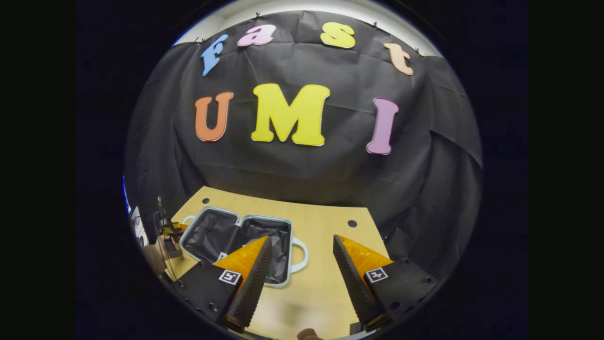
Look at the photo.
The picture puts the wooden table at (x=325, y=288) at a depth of 43.7 centimetres.
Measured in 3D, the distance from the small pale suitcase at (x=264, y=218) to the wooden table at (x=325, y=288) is 43.9 centimetres.
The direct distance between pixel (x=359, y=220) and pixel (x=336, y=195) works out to 21.1 centimetres.
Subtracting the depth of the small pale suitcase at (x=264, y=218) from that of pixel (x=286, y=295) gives -28.9 centimetres.
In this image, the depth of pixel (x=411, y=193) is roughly 81.1 centimetres.
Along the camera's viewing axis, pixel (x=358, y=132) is 66.9 centimetres out.
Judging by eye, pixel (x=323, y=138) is 71.4 centimetres from the camera.
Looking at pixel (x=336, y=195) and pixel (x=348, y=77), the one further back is pixel (x=336, y=195).
